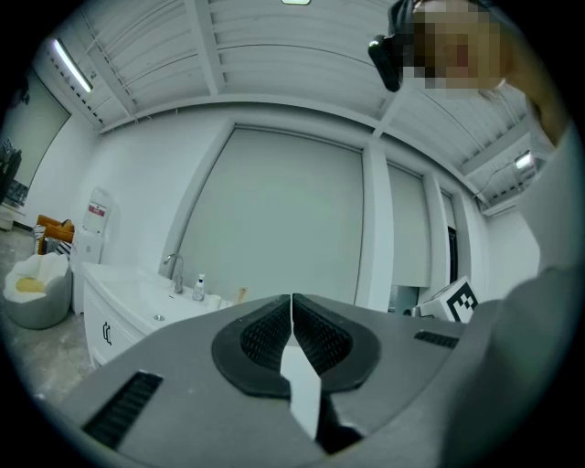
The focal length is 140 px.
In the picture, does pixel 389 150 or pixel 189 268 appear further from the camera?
pixel 389 150

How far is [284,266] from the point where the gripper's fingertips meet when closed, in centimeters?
91.5

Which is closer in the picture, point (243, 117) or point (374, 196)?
point (374, 196)

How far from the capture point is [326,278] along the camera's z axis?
3.283 feet

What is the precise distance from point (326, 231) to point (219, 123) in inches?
61.51

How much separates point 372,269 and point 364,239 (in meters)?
0.273

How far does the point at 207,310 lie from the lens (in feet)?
2.158

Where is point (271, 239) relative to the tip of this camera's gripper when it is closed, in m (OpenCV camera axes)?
(-0.158, 0.001, 0.936)

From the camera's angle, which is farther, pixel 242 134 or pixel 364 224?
pixel 242 134

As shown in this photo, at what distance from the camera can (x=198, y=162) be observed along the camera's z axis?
100.6 cm

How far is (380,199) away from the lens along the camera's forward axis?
3.406 feet

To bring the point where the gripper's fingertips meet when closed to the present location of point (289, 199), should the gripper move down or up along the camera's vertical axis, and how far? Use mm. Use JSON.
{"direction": "up", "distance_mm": 334}

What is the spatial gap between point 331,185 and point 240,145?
3.381ft

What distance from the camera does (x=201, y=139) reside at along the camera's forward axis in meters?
1.080

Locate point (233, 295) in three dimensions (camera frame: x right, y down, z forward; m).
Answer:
(-0.425, 0.462, 0.916)

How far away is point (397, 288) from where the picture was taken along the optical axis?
1.186m

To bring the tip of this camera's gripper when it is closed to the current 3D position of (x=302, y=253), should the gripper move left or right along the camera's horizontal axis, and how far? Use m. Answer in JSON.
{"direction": "right", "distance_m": 0.072}

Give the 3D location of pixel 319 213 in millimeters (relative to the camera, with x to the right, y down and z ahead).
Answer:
(233, -162, 1131)

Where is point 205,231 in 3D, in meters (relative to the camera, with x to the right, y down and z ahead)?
(-0.708, -0.009, 1.025)

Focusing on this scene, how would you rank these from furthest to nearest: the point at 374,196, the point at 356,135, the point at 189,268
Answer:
the point at 356,135 → the point at 374,196 → the point at 189,268

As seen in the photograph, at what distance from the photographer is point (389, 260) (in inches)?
35.91

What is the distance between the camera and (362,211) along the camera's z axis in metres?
1.168

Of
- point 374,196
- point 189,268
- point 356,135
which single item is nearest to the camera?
point 189,268

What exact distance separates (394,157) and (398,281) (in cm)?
138.5

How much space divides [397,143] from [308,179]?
4.177 ft

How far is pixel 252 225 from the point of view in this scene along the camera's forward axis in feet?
3.494

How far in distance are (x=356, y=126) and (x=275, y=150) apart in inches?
37.71
